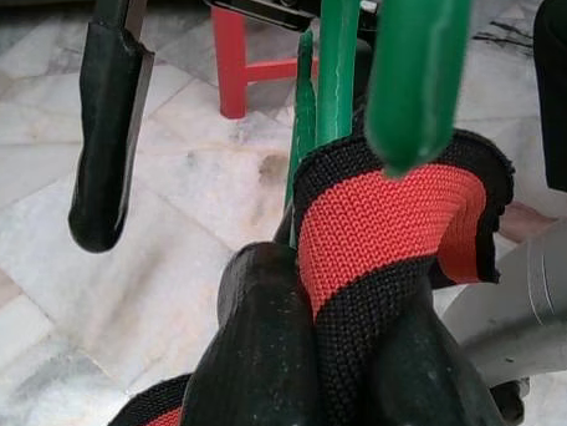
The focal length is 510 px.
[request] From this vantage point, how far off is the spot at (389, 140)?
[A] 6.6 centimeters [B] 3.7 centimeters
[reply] A
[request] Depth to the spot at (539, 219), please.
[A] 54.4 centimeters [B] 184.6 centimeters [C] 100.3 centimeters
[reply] C
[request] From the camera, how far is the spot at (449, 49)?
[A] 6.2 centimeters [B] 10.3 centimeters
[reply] A
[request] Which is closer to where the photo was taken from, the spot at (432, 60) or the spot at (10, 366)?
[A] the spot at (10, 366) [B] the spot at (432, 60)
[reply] B
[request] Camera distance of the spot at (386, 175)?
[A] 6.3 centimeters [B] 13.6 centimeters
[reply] A
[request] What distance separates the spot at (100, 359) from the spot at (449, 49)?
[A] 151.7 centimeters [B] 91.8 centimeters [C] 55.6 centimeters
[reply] B
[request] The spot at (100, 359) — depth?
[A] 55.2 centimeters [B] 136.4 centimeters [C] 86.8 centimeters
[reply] C
